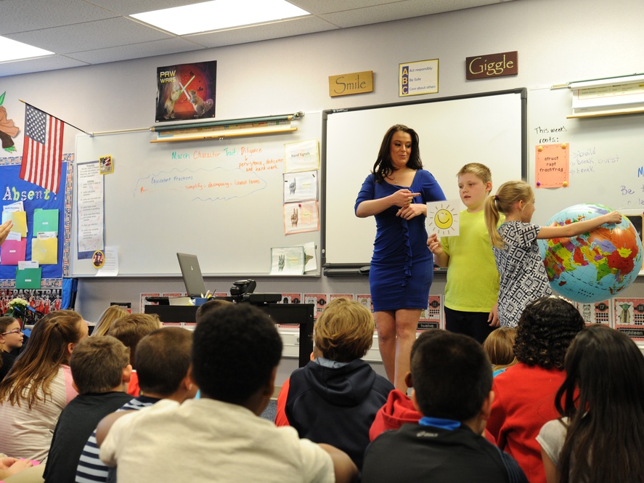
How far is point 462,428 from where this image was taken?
4.19ft

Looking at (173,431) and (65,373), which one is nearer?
(173,431)

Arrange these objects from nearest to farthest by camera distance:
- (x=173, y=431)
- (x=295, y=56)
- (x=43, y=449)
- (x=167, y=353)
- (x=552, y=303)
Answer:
(x=173, y=431)
(x=167, y=353)
(x=552, y=303)
(x=43, y=449)
(x=295, y=56)

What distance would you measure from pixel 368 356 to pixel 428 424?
12.5 ft

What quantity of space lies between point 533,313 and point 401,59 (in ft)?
11.5

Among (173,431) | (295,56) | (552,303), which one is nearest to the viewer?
(173,431)

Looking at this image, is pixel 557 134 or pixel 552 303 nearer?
pixel 552 303

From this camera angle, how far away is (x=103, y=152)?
6175 mm

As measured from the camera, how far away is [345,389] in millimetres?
1937

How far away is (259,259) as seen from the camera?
549 cm

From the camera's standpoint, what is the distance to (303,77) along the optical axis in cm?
541

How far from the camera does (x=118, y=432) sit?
124 cm

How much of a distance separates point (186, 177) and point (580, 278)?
3.78m

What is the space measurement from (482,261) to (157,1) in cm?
306

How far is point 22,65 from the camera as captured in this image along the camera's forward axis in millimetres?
6301

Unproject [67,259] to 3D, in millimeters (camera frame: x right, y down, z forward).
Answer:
(-2486, 178, 6274)

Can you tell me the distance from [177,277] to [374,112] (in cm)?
228

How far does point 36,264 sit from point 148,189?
4.86 feet

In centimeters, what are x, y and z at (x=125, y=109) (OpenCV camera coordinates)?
(-187, -126, 612)

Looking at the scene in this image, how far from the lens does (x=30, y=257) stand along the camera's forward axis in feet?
21.1

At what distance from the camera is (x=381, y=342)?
347 centimetres

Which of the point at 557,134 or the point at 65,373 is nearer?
the point at 65,373

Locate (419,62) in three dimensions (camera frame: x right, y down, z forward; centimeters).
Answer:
(75, -137, 496)
